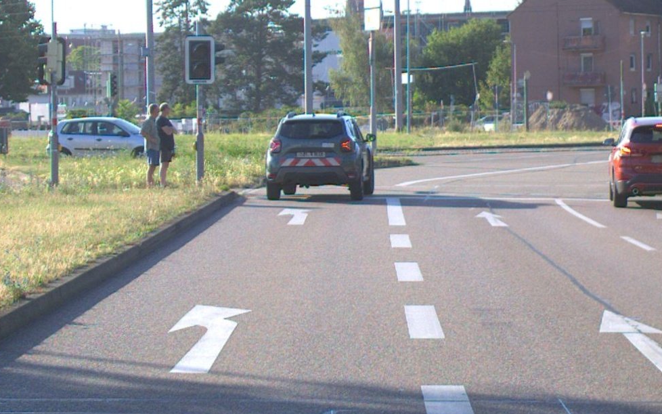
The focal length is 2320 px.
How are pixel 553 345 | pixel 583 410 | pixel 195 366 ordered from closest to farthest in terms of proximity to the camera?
pixel 583 410, pixel 195 366, pixel 553 345

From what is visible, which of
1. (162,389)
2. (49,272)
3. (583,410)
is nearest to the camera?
(583,410)

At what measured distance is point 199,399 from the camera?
13076 mm

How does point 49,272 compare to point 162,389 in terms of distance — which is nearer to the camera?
point 162,389

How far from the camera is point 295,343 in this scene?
53.6ft

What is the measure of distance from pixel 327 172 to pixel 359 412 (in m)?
30.1

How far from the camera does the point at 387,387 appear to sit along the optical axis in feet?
45.0

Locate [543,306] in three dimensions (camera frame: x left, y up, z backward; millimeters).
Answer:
(-1772, -824, -19354)

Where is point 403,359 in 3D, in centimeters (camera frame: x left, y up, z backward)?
(-48, -100, -1528)

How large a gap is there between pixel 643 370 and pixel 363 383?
6.25 feet

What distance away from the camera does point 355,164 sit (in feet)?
139

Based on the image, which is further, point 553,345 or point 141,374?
point 553,345

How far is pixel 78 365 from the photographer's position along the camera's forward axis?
1482cm

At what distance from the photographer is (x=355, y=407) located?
41.8 feet

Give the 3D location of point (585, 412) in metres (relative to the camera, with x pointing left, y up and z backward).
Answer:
(-1.38, -1.11, -12.65)

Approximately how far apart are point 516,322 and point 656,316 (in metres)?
1.41

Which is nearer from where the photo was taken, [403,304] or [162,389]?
[162,389]

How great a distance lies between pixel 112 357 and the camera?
1535 cm

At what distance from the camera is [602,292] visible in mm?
21031

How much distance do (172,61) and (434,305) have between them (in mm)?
34403

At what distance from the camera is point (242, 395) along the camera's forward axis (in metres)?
13.3

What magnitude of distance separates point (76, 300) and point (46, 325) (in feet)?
5.35

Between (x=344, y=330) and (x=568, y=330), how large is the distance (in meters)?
1.68
